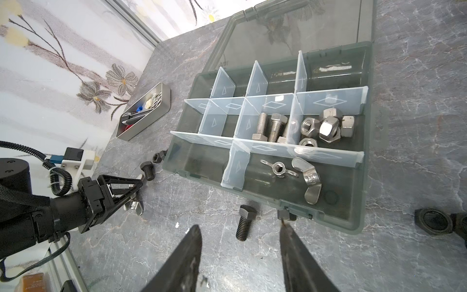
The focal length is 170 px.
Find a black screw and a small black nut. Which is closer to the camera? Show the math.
Black screw: at (146, 166), depth ≈ 38.3 cm
Small black nut: at (433, 220), depth ≈ 14.7 cm
Comparison: 14.7 < 38.3
Closer: small black nut
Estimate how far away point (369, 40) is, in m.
0.238
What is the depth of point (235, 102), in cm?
26.5
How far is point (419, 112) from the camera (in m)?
0.183
